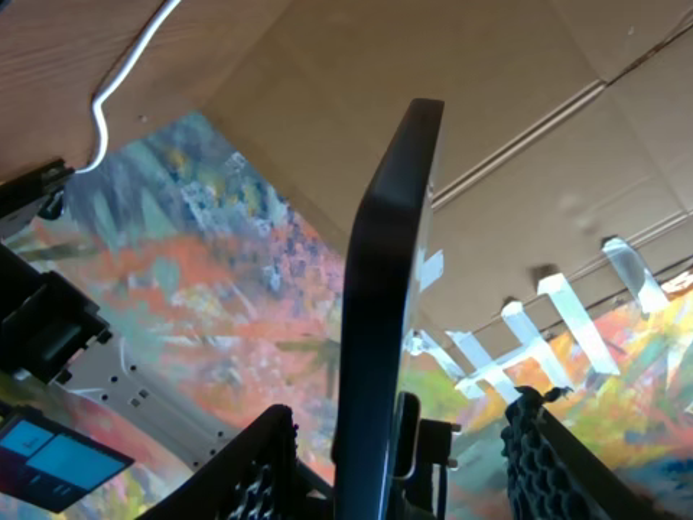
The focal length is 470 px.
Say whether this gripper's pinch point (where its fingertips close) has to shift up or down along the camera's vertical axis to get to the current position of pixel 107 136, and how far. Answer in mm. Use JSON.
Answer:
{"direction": "up", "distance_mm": 192}

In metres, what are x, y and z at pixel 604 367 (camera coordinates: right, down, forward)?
(0.621, 0.259, 1.076)

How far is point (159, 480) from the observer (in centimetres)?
160.5

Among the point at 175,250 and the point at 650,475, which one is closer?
the point at 175,250

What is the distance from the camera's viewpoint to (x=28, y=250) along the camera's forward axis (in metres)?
1.261

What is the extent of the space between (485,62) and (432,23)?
11.1 centimetres

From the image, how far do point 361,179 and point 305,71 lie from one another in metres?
0.226

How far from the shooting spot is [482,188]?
898 millimetres

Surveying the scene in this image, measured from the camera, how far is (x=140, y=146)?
3.363ft

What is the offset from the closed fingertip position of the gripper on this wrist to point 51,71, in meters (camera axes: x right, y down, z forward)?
(-0.236, -0.181, 0.289)

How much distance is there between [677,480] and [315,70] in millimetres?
1436

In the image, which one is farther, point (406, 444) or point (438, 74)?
point (438, 74)

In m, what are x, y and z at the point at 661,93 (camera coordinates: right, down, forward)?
(0.531, -0.282, 0.741)

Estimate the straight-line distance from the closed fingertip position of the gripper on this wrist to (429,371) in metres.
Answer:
1.144

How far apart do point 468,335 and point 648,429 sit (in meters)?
0.570

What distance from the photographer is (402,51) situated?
799mm

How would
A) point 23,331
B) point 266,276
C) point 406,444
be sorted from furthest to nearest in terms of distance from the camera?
point 266,276
point 23,331
point 406,444

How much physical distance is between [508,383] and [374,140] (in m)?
0.702

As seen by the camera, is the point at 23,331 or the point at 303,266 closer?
the point at 23,331

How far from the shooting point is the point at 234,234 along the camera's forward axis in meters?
1.102

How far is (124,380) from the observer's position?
460mm

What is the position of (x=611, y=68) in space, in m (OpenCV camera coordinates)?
(0.441, -0.319, 0.740)

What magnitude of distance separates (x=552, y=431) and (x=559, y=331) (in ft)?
3.544

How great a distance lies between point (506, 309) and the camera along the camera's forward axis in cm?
104.1

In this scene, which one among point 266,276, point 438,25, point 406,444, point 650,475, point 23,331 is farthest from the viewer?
point 650,475

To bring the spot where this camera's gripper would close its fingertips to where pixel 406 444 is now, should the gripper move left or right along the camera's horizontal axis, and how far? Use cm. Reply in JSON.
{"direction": "right", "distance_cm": 2.3}

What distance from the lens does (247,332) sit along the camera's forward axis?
1262 mm
